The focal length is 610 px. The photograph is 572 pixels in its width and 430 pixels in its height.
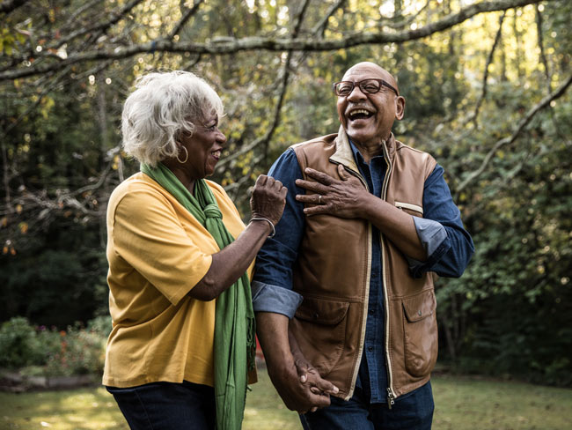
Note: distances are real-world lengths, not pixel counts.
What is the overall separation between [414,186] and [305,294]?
1.95 ft

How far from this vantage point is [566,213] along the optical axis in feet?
29.7

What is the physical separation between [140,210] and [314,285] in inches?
27.3

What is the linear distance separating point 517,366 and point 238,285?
9788mm

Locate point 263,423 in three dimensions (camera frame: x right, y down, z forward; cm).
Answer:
(-26, 244, 715)

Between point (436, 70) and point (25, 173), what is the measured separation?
10.3 meters

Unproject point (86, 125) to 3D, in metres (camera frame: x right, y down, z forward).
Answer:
(-5.28, -2.37, 16.14)

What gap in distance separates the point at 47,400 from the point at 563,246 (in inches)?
305

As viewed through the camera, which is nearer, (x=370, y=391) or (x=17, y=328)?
(x=370, y=391)

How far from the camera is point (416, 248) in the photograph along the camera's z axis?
217 centimetres

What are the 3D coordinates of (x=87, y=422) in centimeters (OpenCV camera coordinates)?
(-232, 243, 713)

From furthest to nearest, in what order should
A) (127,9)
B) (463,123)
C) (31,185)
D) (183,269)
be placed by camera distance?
1. (31,185)
2. (463,123)
3. (127,9)
4. (183,269)

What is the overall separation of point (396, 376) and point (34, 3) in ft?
15.6

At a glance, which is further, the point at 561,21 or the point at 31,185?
the point at 31,185

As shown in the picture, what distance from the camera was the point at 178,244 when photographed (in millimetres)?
1884

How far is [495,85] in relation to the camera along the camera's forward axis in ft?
32.1

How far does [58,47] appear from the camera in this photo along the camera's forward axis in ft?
15.4

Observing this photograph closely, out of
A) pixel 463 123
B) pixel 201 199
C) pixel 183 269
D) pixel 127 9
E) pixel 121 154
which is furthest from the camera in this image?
pixel 463 123

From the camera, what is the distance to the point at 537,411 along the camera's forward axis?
26.5 ft

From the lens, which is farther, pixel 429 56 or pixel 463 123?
pixel 429 56

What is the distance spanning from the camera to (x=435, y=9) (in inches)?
262

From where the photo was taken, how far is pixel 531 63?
50.0ft

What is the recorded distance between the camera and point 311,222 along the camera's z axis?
2227 millimetres
